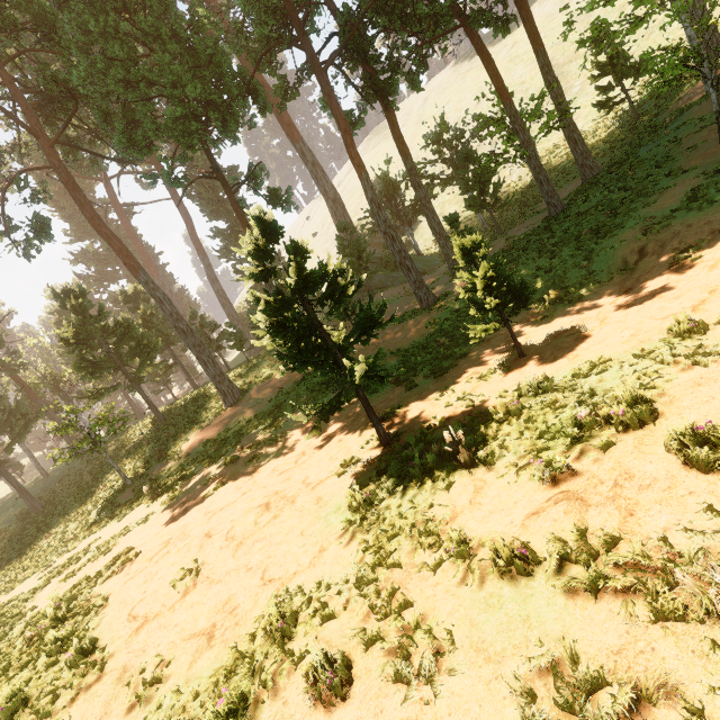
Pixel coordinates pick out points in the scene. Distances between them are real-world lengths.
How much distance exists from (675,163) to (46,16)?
98.4 feet

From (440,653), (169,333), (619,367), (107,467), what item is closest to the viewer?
(440,653)

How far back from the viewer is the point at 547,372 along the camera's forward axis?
8.20 meters

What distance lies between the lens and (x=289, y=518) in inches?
313

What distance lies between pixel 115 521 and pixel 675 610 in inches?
775

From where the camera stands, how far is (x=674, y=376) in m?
5.64

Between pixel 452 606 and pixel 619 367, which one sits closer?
pixel 452 606

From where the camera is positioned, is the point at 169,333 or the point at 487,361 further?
the point at 169,333

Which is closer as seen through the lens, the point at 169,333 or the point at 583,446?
the point at 583,446

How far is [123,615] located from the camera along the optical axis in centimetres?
714

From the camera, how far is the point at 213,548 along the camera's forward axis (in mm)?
8062

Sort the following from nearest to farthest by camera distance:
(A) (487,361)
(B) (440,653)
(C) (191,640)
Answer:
(B) (440,653) → (C) (191,640) → (A) (487,361)

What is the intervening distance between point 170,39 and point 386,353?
59.7ft

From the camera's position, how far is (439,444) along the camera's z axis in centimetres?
761

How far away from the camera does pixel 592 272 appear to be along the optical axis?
12672 millimetres

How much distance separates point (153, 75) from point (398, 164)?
4559 centimetres

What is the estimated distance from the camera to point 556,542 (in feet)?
13.8

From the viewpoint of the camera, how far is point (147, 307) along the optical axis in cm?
3158

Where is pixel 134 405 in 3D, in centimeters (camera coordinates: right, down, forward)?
(-2722, 550, 4344)

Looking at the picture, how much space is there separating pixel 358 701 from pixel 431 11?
25827 millimetres

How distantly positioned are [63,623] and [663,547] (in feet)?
37.0

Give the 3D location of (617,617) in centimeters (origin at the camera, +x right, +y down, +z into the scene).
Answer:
(236, 236, 330)

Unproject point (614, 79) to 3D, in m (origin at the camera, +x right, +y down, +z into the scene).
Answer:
(16.30, -17.96, 23.03)
